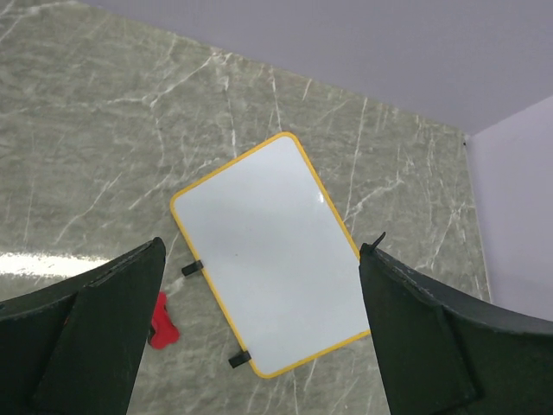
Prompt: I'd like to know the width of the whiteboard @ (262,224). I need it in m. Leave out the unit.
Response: 0.209

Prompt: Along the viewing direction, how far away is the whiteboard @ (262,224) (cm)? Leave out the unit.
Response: 47.7

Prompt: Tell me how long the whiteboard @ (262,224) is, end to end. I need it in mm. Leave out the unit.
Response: 297

